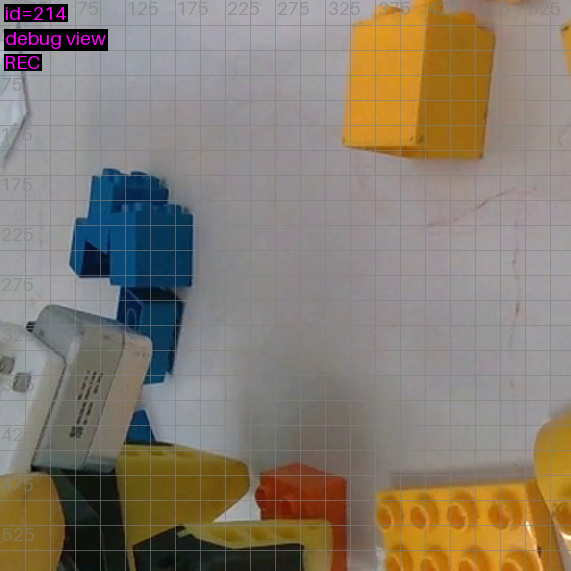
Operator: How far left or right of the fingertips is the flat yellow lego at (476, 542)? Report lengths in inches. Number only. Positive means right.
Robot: +1.2
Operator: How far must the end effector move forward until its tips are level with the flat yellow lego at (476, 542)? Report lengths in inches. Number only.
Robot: 2.6
